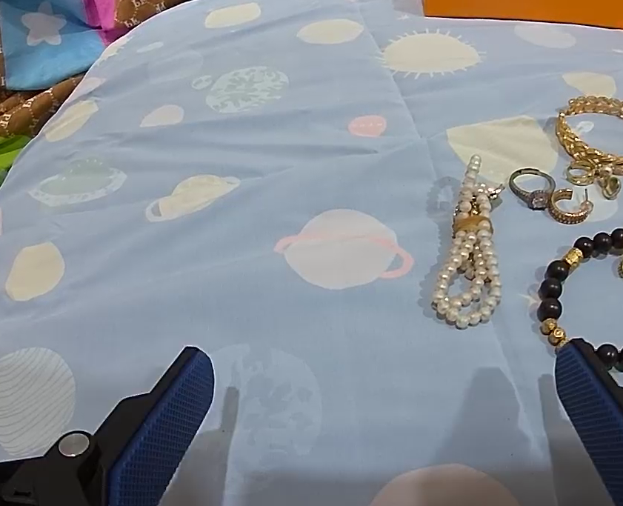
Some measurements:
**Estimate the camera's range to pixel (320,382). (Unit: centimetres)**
approximately 14.1cm

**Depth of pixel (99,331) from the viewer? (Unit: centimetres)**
approximately 16.8cm

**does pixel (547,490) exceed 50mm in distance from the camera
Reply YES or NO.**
YES

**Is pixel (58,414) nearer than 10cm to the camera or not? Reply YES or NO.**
NO

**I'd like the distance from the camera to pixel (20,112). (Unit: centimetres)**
approximately 45.3cm

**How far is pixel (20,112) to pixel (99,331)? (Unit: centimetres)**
approximately 43.9cm

